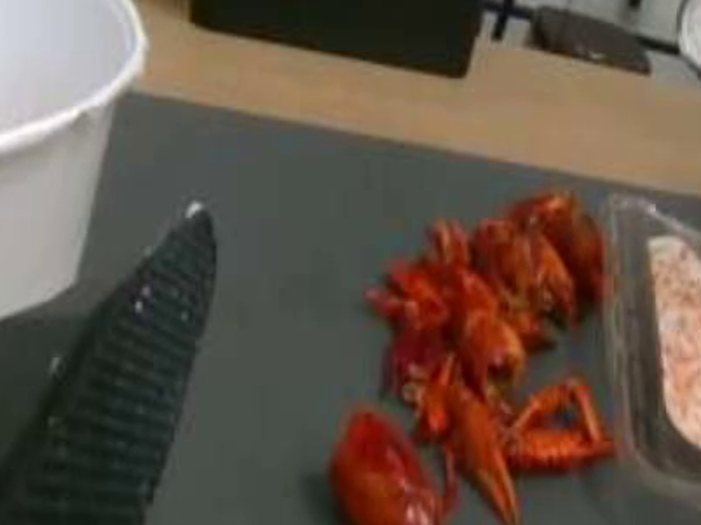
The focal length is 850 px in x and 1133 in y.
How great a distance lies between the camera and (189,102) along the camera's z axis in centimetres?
56.3

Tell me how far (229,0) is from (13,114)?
272mm

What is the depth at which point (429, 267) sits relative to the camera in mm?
440

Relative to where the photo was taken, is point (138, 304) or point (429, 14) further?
point (429, 14)

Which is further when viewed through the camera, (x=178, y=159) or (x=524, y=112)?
(x=524, y=112)

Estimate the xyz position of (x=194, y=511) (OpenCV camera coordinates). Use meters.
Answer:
(-0.052, 0.063, 0.314)

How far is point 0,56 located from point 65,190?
0.137 metres

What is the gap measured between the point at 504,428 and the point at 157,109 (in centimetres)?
29.1

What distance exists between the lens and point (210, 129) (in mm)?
539

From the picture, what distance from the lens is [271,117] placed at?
0.569 m

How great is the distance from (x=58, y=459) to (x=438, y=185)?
0.467m

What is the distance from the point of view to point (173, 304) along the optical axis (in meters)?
0.109

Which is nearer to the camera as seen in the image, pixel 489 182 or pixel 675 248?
pixel 675 248

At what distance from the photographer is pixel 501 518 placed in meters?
0.331

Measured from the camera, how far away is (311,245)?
0.460 meters

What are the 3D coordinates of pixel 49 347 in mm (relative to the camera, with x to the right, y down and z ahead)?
(-29, 6, 91)

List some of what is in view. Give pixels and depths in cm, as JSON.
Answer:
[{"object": "pale speckled sticker", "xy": [694, 344], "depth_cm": 40.7}]

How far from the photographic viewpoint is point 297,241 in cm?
46.1
